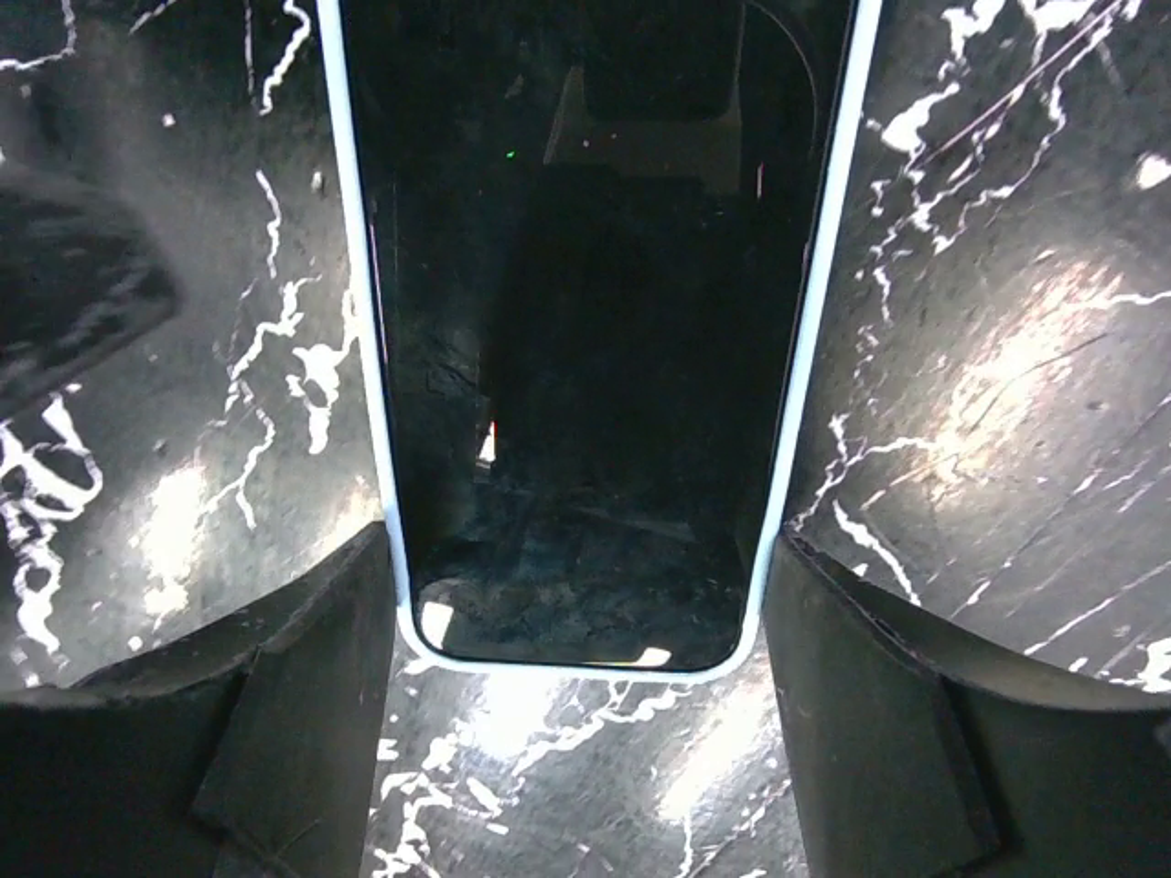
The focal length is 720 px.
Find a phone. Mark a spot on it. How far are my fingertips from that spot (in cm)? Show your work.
Where the fingertips would meet: pixel (584, 540), depth ~ 14.9 cm
Phone: pixel (586, 275), depth ~ 11.4 cm
Forward = object depth - fingertip depth = 11.4 - 14.9 = -3.5 cm
Right of the fingertips ~ 0.1 cm
Down from the fingertips ~ -4.7 cm
Total distance = sqrt(forward**2 + right**2 + down**2) = sqrt((-3.5)**2 + 0.1**2 + (-4.7)**2) = 5.9 cm
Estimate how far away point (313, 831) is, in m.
0.094
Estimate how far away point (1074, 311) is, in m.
0.119
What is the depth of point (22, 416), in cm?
16.9
